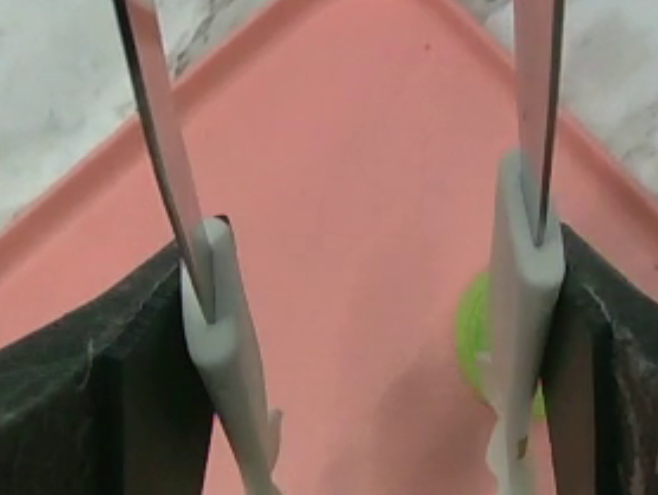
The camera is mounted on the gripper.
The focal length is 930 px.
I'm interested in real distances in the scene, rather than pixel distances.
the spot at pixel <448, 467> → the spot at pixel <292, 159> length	4.0 inches
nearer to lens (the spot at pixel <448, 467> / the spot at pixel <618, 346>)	The spot at pixel <618, 346>
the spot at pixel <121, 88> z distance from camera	12.3 inches
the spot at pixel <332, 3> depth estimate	11.5 inches
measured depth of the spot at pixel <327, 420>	10.7 inches
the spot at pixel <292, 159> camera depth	11.3 inches
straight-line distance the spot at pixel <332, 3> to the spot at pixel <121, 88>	3.0 inches
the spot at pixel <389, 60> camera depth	11.2 inches
